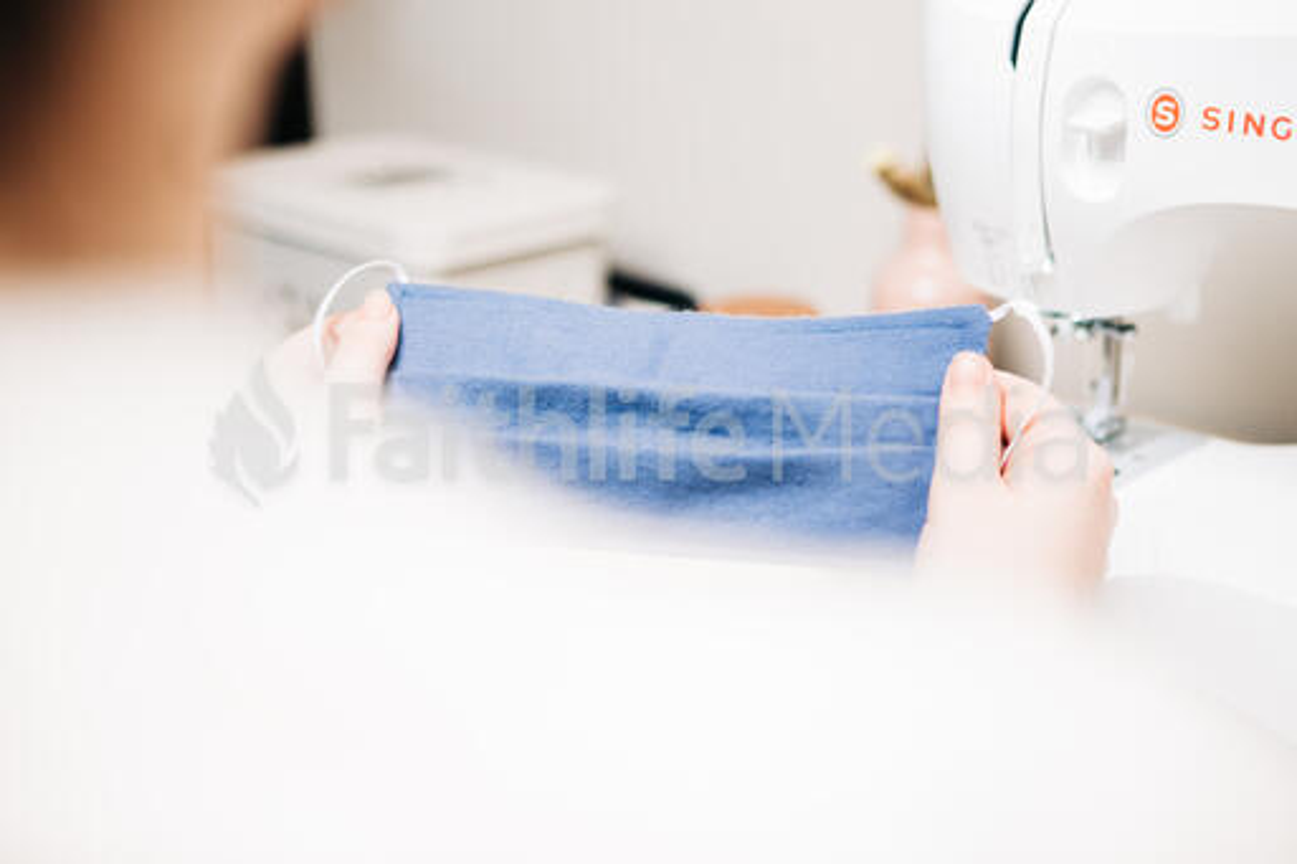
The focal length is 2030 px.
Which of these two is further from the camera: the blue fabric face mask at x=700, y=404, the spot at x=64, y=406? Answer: the blue fabric face mask at x=700, y=404
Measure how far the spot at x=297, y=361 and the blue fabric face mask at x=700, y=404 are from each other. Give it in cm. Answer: 14.1 centimeters
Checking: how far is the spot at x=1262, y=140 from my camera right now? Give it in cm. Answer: 72.2 centimeters
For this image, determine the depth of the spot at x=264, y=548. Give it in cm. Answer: 54.5 centimeters
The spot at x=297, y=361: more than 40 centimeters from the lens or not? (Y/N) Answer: Y
